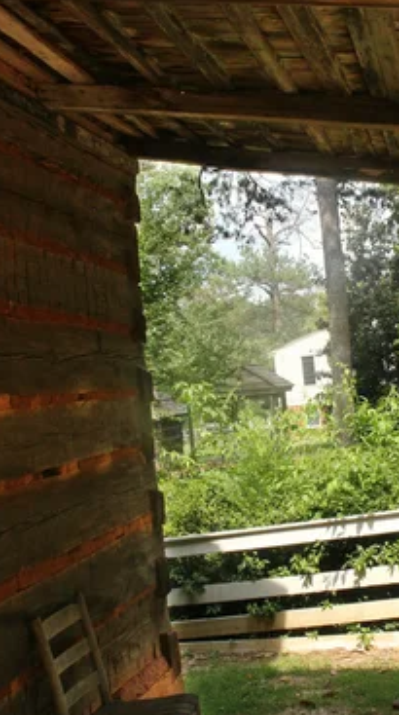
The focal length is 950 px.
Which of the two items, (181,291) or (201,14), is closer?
(201,14)

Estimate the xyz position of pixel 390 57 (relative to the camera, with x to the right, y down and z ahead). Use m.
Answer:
(0.72, -1.14, 3.67)

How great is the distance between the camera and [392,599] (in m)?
8.27

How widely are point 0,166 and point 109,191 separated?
141 centimetres

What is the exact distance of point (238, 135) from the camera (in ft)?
17.0

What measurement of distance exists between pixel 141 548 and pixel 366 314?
22910mm

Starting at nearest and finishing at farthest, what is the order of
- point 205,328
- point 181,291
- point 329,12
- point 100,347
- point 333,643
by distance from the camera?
point 329,12
point 100,347
point 333,643
point 181,291
point 205,328

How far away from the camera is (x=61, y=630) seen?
158 inches

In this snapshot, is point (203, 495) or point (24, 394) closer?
point (24, 394)

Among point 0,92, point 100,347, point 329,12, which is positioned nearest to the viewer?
point 329,12

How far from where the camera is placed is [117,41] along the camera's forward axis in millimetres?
3739

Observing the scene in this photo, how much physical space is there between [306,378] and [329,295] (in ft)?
92.5

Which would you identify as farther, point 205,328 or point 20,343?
point 205,328

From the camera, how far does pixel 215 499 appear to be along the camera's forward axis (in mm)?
9515

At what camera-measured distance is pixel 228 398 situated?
12.5 m

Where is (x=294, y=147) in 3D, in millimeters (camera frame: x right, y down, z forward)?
(528, -1162, 5329)

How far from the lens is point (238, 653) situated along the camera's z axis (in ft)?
27.4

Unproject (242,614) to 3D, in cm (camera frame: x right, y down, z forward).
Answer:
(39, 236, 867)

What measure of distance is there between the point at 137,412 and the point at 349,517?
11.8ft

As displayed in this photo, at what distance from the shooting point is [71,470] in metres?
4.44

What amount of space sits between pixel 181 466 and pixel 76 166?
6.80 metres

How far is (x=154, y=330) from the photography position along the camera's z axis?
2217cm

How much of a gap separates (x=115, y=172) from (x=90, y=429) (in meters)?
1.56
